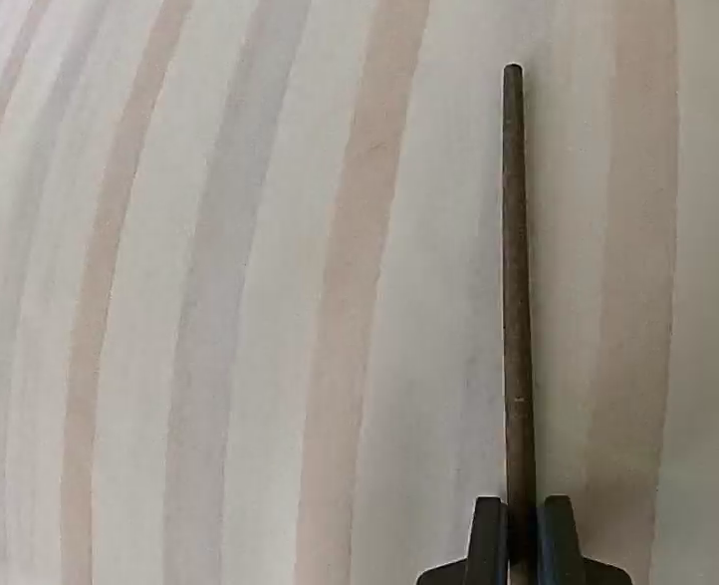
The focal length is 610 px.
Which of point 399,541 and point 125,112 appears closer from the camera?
point 399,541

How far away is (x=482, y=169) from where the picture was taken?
135 millimetres

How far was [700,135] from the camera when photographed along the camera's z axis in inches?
4.75

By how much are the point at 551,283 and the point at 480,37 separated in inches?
2.60

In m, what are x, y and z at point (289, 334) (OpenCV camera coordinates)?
(-0.017, 0.009, 0.141)

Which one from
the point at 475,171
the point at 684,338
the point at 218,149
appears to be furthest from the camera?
the point at 218,149

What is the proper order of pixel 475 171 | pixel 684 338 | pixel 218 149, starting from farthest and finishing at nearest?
pixel 218 149, pixel 475 171, pixel 684 338

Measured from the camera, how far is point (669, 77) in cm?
12.5

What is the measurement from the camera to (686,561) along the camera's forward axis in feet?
0.343

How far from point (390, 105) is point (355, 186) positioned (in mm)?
22

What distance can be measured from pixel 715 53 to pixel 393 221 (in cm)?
9.0

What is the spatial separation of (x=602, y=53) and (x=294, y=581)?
5.73 inches

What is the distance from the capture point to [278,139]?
153 millimetres

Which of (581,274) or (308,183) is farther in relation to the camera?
(308,183)

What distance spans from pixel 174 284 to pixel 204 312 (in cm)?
1.3

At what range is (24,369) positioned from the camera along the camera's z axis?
0.169 metres

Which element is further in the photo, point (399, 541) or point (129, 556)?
point (129, 556)

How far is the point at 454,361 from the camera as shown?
0.128 m

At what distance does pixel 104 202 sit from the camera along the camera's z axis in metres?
0.169

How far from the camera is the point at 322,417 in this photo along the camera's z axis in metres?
0.135

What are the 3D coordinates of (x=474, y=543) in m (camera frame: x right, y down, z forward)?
(0.018, 0.042, 0.095)

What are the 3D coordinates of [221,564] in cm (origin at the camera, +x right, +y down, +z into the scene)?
(-3.7, 6.4, 13.7)
